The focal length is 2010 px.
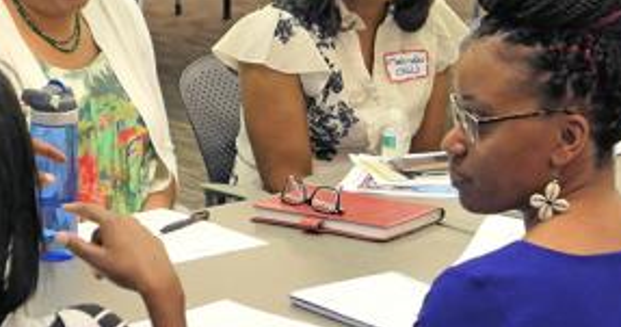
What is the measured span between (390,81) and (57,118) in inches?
46.8

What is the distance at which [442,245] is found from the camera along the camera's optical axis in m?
3.44

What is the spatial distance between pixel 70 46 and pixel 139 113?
196 mm

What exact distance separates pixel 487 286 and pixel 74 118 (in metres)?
1.09

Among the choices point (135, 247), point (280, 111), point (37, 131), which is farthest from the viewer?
point (280, 111)

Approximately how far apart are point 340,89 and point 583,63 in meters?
1.70

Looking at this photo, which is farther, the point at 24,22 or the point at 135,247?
the point at 24,22

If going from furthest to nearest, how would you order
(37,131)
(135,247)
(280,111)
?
(280,111) > (37,131) > (135,247)

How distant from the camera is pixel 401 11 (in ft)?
13.9

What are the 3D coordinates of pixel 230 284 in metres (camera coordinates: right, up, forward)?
(-0.13, -0.19, 3.21)

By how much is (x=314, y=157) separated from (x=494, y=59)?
1683 mm

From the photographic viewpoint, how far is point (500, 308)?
2323 mm

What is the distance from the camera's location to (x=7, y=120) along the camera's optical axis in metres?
1.94

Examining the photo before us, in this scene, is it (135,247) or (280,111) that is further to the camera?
(280,111)

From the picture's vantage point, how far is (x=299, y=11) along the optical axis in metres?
4.13

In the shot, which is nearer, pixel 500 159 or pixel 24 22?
pixel 500 159

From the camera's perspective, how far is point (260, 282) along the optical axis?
3220 millimetres

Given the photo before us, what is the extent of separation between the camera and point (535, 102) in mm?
2508

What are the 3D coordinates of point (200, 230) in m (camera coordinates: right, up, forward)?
(-0.19, -0.12, 3.48)

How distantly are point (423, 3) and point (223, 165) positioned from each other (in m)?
0.55

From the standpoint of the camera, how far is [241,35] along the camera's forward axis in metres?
4.13

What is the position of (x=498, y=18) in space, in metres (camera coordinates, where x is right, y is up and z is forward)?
(0.24, 0.18, 2.56)

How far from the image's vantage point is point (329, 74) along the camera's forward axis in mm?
4147
